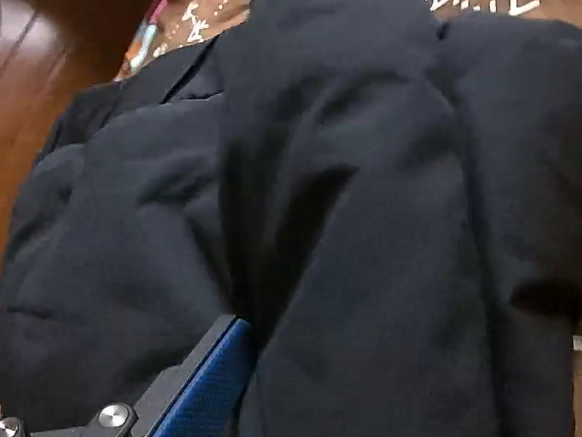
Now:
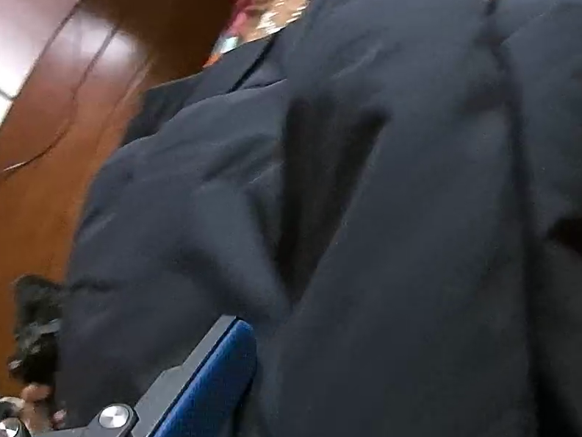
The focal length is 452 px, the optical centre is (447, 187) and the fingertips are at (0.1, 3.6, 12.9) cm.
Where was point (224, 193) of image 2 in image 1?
[166, 218]
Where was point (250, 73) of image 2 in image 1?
[184, 83]
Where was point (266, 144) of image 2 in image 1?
[206, 166]
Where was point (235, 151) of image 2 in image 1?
[175, 172]
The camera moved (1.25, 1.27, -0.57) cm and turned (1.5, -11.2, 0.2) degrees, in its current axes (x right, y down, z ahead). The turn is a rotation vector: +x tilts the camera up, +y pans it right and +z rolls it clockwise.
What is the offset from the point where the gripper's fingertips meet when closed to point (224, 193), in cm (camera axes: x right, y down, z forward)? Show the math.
In image 1: (166, 218)
Lens distortion: too large to triangulate
Depth by eye ≈ 15.2 cm
Right of the camera ≈ -8.2 cm
Down from the camera ≈ 0.2 cm
Offset = (right, down, depth) − fingertips = (-8.2, 0.2, 15.2) − (0.1, 3.6, 12.9) = (-8.3, -3.4, 2.3) cm
Would closing now pinch that exact spot? no
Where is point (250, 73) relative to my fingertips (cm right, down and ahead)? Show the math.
In image 1: (184, 83)
Lens distortion: too large to triangulate
Depth by eye ≈ 20.2 cm
Right of the camera ≈ -9.7 cm
Down from the camera ≈ -5.6 cm
Offset = (right, down, depth) − fingertips = (-9.7, -5.6, 20.2) − (0.1, 3.6, 12.9) = (-9.8, -9.2, 7.3) cm
Would closing now pinch that exact spot? no
